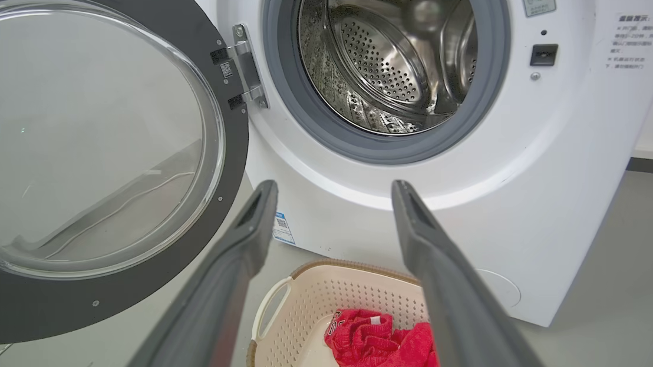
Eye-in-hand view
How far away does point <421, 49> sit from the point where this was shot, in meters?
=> 0.688 meters.
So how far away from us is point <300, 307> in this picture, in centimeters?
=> 55.7 centimeters.
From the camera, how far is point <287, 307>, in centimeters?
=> 52.4 centimeters.
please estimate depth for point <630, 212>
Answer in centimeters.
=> 67.9 centimeters.
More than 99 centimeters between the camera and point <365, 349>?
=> No.
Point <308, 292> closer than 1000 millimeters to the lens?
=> Yes.
